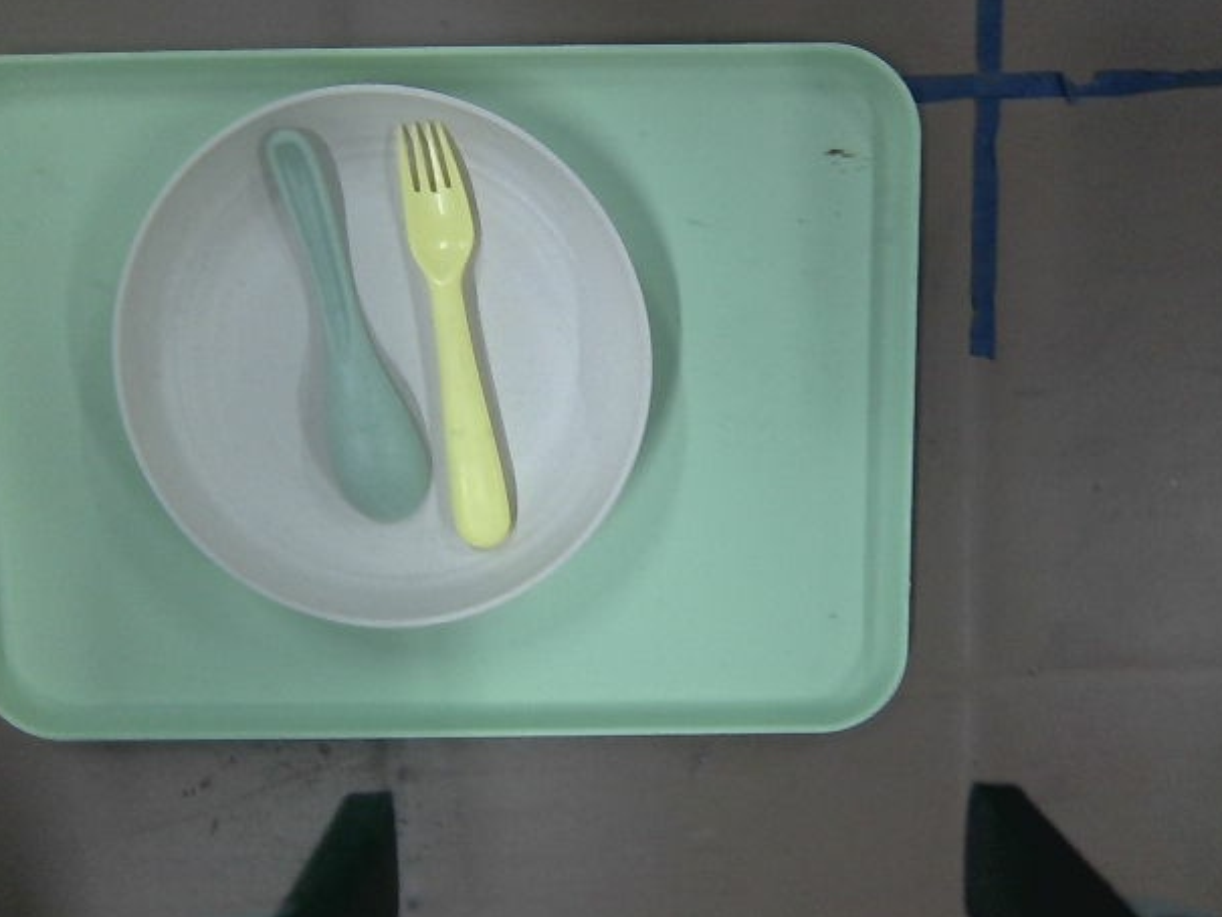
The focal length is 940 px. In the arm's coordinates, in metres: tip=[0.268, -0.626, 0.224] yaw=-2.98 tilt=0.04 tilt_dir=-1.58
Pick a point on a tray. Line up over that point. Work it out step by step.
Tray: pixel (734, 602)
Spot straight below the gripper: (637, 584)
Gap right in the picture ≈ 0.039 m
Gap up in the picture ≈ -0.008 m
Picture right, in the arm's axes = (cos(yaw), sin(yaw)) = (cos(-2.98), sin(-2.98)) = (-0.987, -0.161)
Picture up, in the arm's axes = (-sin(yaw), cos(yaw)) = (0.161, -0.987)
Move = gap right × picture right + gap up × picture up = 0.039 × (-0.987, -0.161) + (-0.008) × (0.161, -0.987) = (-0.040, 0.002) m
Goal = tip + move = (0.268, -0.626) + (-0.040, 0.002) = (0.228, -0.624) m
Distance to move = √((-0.040)² + 0.002²) = 0.040 m
Lined up before the move (within 0.02 m)? 0.040 ≥ 0.02, so no
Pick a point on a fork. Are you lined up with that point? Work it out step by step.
Fork: pixel (433, 184)
Spot straight below the gripper: (637, 584)
Gap right in the picture ≈ -0.073 m
Gap up in the picture ≈ 0.156 m
Picture right, in the arm's axes = (cos(yaw), sin(yaw)) = (cos(-2.98), sin(-2.98)) = (-0.987, -0.161)
Picture up, in the arm's axes = (-sin(yaw), cos(yaw)) = (0.161, -0.987)
Move = gap right × picture right + gap up × picture up = -0.073 × (-0.987, -0.161) + 0.156 × (0.161, -0.987) = (0.097, -0.142) m
Goal = tip + move = (0.268, -0.626) + (0.097, -0.142) = (0.365, -0.768) m
Distance to move = √(0.097² + (-0.142)²) = 0.172 m
Lined up (within 0.02 m)? 0.172 ≥ 0.02, so no
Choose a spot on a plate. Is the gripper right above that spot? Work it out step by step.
Plate: pixel (213, 326)
Spot straight below the gripper: (637, 584)
Gap right in the picture ≈ -0.162 m
Gap up in the picture ≈ 0.107 m
Picture right, in the arm's axes = (cos(yaw), sin(yaw)) = (cos(-2.98), sin(-2.98)) = (-0.987, -0.161)
Picture up, in the arm's axes = (-sin(yaw), cos(yaw)) = (0.161, -0.987)
Move = gap right × picture right + gap up × picture up = -0.162 × (-0.987, -0.161) + 0.107 × (0.161, -0.987) = (0.177, -0.080) m
Goal = tip + move = (0.268, -0.626) + (0.177, -0.080) = (0.445, -0.706) m
Distance to move = √(0.177² + (-0.080)²) = 0.194 m
Lined up (within 0.02 m)? 0.194 ≥ 0.02, so no
